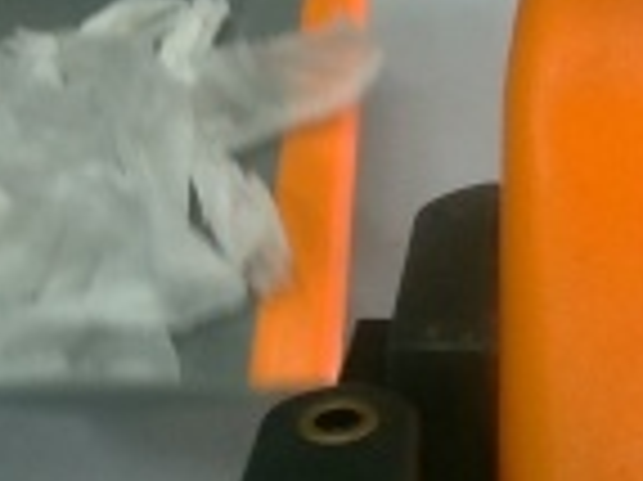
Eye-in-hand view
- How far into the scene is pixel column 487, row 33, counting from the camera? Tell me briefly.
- Pixel column 487, row 33 sits 326 millimetres from the camera.
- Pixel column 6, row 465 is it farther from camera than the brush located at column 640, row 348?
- yes
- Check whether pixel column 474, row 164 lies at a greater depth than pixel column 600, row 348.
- yes
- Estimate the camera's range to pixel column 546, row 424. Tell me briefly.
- Looking through the camera, pixel column 546, row 424 is about 72 millimetres away.
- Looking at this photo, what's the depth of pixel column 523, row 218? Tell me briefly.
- The estimated depth of pixel column 523, row 218 from the camera is 82 millimetres.
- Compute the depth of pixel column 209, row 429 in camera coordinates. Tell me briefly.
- Looking through the camera, pixel column 209, row 429 is about 258 millimetres away.
